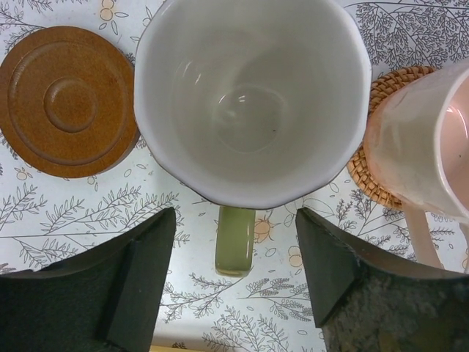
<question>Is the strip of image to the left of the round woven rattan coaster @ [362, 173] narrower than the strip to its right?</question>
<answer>no</answer>
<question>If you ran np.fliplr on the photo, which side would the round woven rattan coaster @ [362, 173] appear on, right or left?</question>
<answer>left</answer>
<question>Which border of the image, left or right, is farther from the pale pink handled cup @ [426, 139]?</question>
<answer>left</answer>
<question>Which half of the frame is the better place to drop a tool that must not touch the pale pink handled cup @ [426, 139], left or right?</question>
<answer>left</answer>
